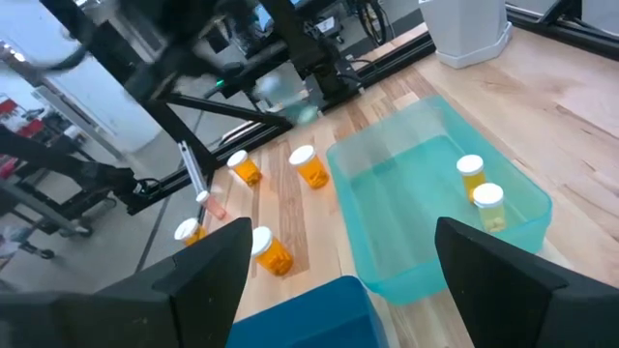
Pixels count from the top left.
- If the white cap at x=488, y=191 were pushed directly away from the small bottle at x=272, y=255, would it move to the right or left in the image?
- right
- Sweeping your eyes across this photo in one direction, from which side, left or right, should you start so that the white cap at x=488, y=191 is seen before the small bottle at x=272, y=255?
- right
